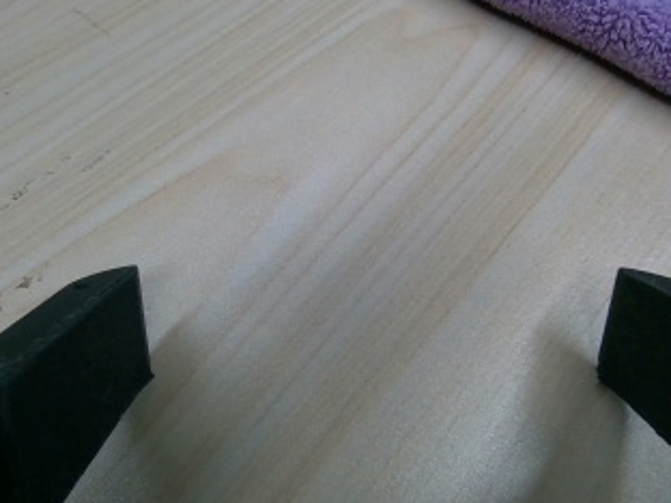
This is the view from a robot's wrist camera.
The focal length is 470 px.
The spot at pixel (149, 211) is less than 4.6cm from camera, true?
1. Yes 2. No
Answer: 2
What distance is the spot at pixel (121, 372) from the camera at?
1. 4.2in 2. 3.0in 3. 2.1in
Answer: 2
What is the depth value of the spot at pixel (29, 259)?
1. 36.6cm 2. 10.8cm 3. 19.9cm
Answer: 2
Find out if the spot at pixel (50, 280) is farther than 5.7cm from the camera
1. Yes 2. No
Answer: 1
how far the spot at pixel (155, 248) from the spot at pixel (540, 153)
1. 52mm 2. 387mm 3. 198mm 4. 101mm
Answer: 4
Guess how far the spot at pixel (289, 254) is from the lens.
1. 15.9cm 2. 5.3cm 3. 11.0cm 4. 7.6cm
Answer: 3
